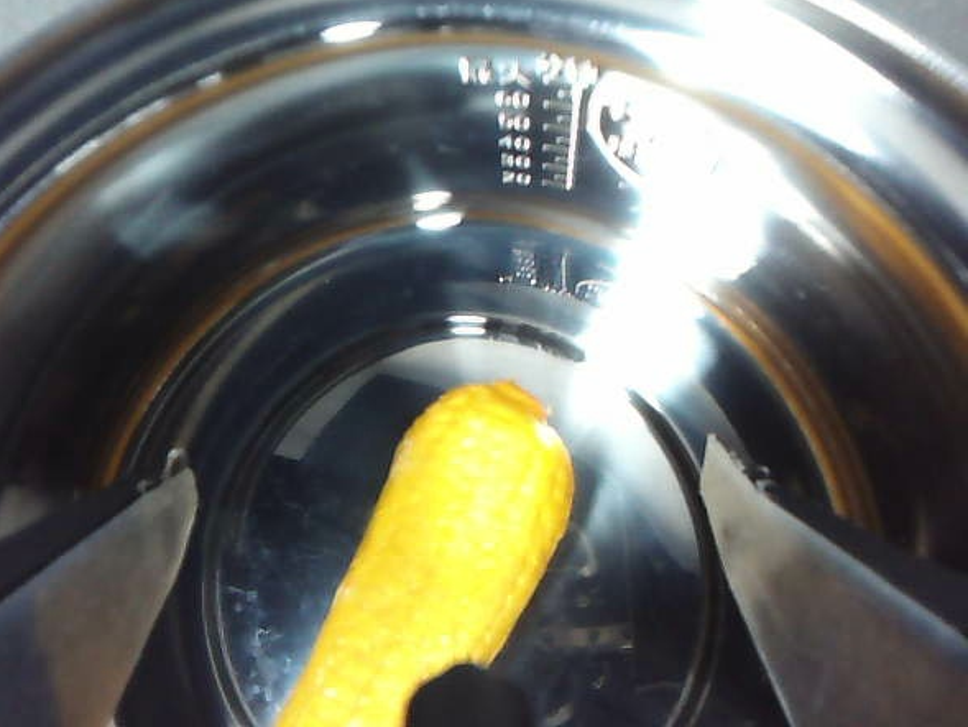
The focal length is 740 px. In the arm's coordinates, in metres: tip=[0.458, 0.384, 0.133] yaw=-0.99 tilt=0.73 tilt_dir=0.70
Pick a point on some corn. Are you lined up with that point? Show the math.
Corn: at (469, 520)
Going straight down, the gripper lands at: (462, 488)
Offset right in the picture ≈ 0.001 m
Offset up in the picture ≈ -0.007 m
Picture right, in the arm's axes = (cos(yaw), sin(yaw)) = (cos(-0.99), sin(-0.99)) = (0.549, -0.836)
Picture up, in the arm's axes = (-sin(yaw), cos(yaw)) = (0.836, 0.549)
Move = offset right * picture right + offset up * picture up = 0.001 * (0.549, -0.836) + (-0.007) * (0.836, 0.549) = (-0.005, -0.005) m
Target = tip + move = (0.458, 0.384) + (-0.005, -0.005) = (0.453, 0.379) m
Length of the move = sqrt((-0.005)^2 + (-0.005)^2) = 0.007 m
Lined up (within 0.02 m)? 0.007 < 0.02, so yes
